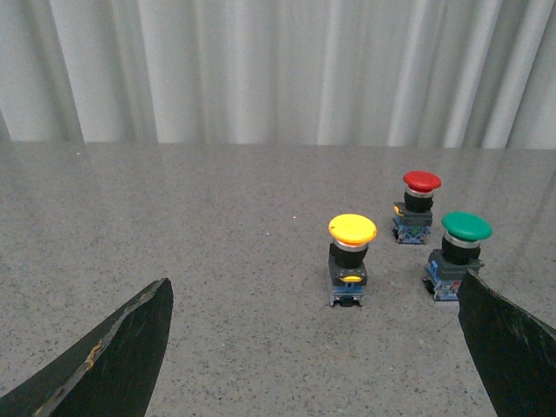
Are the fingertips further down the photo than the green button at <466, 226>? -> yes
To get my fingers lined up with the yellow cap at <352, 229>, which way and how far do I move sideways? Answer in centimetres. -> 5.1 right
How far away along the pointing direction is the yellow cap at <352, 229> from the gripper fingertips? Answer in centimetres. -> 15.6
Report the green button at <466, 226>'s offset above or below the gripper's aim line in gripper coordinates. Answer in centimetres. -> 8.0 down
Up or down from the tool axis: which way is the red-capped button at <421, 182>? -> down
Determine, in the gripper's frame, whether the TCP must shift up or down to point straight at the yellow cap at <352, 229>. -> down
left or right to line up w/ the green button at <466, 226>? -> right
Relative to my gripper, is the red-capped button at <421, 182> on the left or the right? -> right
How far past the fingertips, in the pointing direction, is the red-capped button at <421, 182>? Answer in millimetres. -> 247
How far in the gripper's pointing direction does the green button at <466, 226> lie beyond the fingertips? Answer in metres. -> 0.161
